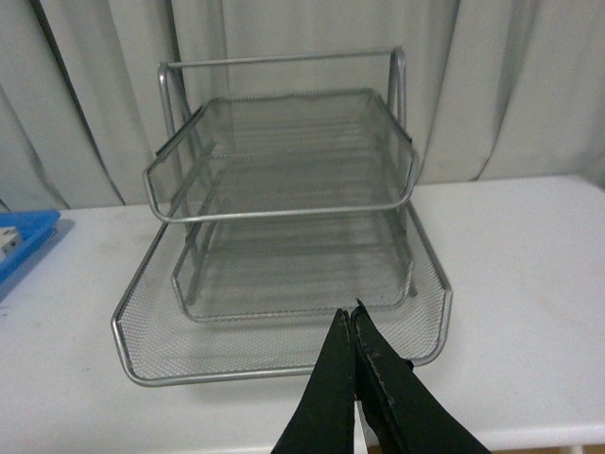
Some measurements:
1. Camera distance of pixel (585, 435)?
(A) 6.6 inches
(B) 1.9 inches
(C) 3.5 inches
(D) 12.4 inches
D
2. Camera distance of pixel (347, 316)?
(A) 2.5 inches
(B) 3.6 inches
B
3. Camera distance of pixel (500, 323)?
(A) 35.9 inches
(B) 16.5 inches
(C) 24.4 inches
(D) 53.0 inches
B
